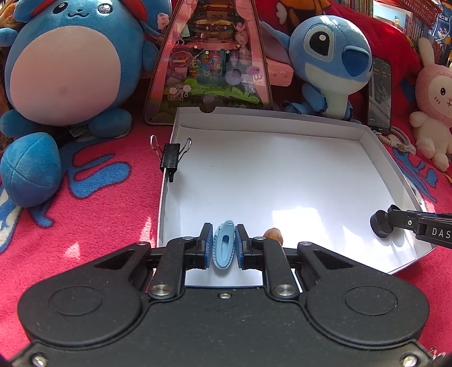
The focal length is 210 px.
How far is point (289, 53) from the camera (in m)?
0.252
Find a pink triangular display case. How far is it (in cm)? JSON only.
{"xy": [208, 56], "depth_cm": 22.6}
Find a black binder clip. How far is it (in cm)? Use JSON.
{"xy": [170, 158], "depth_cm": 18.1}
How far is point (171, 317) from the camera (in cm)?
4.7
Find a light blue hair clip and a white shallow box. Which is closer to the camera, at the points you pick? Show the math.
Light blue hair clip: at (224, 248), depth ≈ 15.9 cm
White shallow box: at (364, 135), depth ≈ 28.7 cm
Comparison: 15.9 < 28.7
Closer to the camera: light blue hair clip
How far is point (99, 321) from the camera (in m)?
0.039
